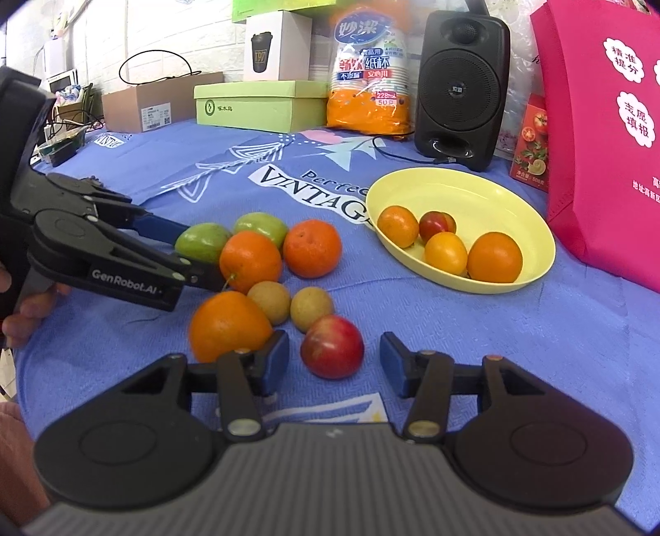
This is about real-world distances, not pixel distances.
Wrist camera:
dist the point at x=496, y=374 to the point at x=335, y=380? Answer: 8.6 centimetres.
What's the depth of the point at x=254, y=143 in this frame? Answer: 42.2 centimetres.
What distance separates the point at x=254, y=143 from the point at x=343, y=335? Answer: 37.6 centimetres.
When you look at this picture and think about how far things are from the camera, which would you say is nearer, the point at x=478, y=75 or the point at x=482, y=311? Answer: The point at x=482, y=311.
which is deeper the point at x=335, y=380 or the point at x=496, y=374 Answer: The point at x=335, y=380.
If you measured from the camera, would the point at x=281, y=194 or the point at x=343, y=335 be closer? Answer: The point at x=343, y=335.
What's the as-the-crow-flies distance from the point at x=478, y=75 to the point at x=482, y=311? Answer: 31.5 centimetres.
